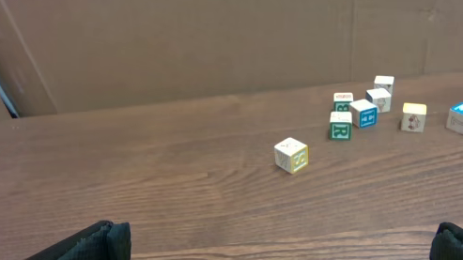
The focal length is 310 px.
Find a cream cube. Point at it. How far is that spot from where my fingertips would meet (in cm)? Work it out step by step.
Where the fingertips would meet: at (265, 239), depth ≈ 9.5 cm
Cream cube: at (377, 96), depth ≈ 48.6 cm
Ahead = object depth - fingertip depth = 48.6 - 9.5 = 39.1 cm
Right of the fingertips ≈ 17.4 cm
Down from the fingertips ≈ -9.0 cm
Total distance = √(ahead² + right² + down²) = √(39.1² + 17.4² + (-9.0)²) = 43.7 cm
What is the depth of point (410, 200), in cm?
32.7
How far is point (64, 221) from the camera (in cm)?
35.1
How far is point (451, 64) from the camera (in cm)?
60.7
